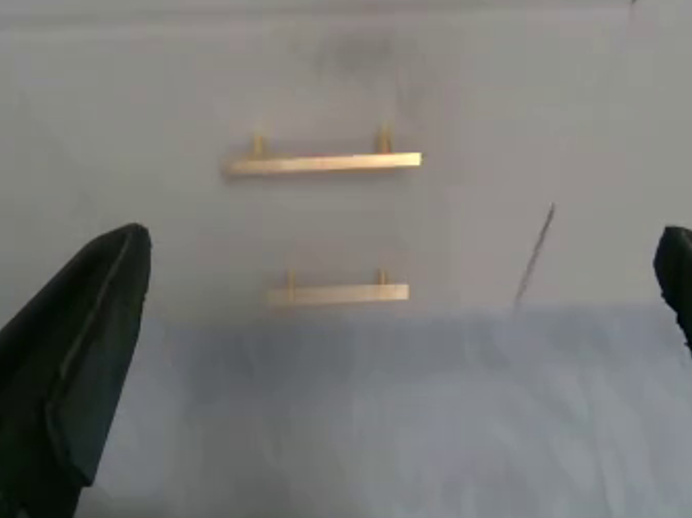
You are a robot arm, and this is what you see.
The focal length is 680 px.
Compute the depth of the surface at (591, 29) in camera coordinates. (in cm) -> 41.3
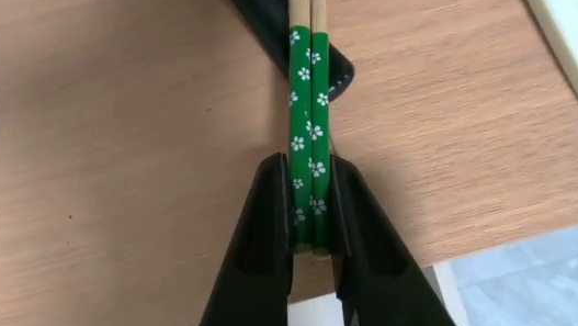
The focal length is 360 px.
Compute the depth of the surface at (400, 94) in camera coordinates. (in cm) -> 13.3
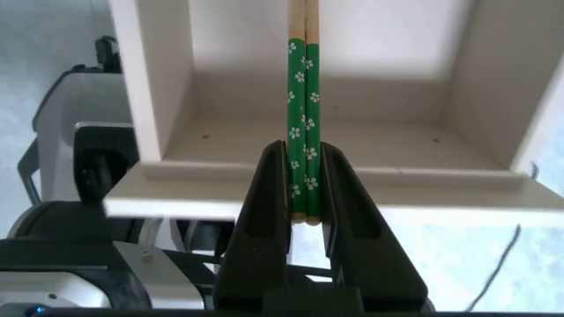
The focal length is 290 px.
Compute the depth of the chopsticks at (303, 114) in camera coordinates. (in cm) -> 12.1
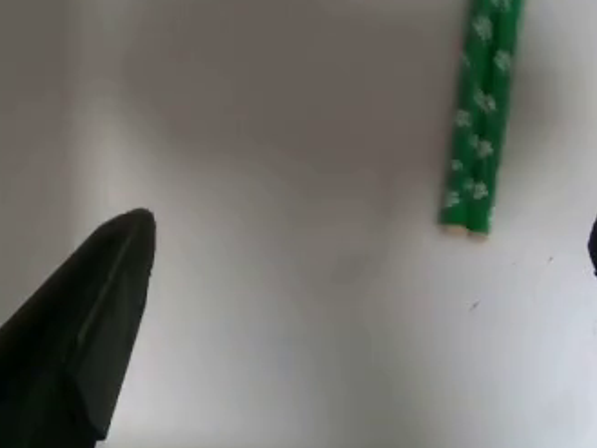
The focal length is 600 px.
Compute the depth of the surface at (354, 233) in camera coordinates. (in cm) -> 19.3
